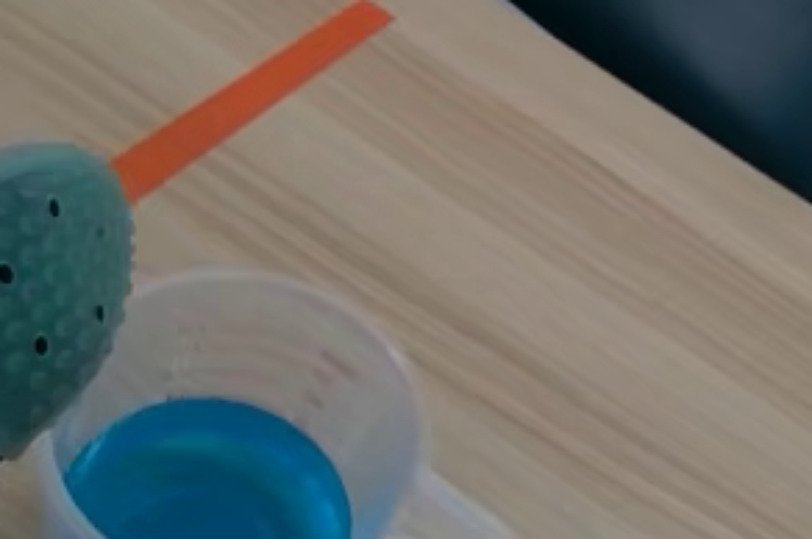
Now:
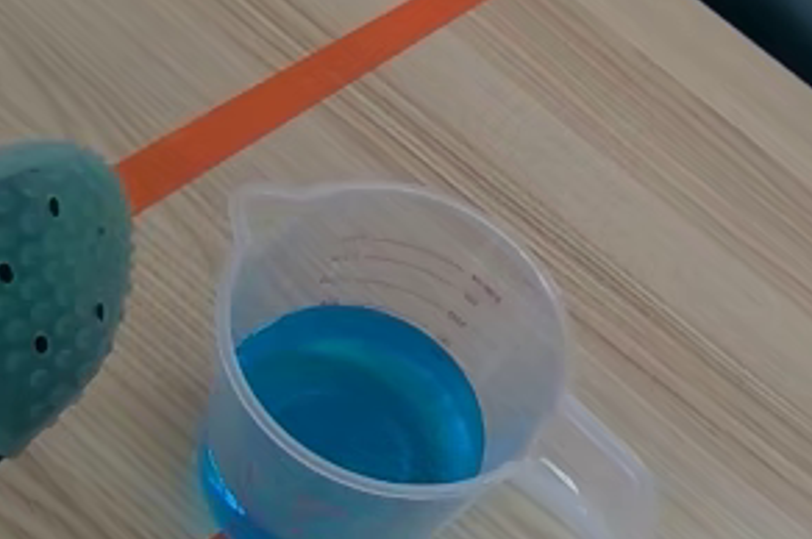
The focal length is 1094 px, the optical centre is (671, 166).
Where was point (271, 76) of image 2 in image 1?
[107, 162]
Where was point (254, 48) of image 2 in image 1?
[84, 133]
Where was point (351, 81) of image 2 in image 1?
[195, 159]
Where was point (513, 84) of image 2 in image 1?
[368, 145]
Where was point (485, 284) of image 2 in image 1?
[336, 363]
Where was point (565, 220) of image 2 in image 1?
[432, 280]
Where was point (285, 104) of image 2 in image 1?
[124, 190]
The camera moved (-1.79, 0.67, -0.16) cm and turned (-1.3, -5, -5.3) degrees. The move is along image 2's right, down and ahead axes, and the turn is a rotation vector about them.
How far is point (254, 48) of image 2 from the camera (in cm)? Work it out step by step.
Same point in image 1: (84, 133)
Lens distortion: small
With the camera's turn undone = (84, 133) rotated by (1.3, 5, 5.3) degrees = (207, 62)
Shift in x = 207 - 254 = -47 px
Pixels from centre = 207 - 671 = -464 px
Depth = (focal length * move right - pixels from centre * move ahead) / shift = (1094 * (-1.79) - (-464) * (-0.16)) / (-47) = (-1958.26 - 74.24) / (-47) = -2032.5 / (-47) = 43.2 cm
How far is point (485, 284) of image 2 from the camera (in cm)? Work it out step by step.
Same point in image 1: (336, 363)
Lens distortion: small
With the camera's turn undone = (336, 363) rotated by (1.3, 5, 5.3) degrees = (424, 307)
Shift in x = 424 - 485 = -61 px
Pixels from centre = 424 - 671 = -247 px
Depth = (focal length * move right - pixels from centre * move ahead) / shift = (1094 * (-1.79) - (-247) * (-0.16)) / (-61) = (-1958.26 - 39.52) / (-61) = -1997.78 / (-61) = 32.8 cm
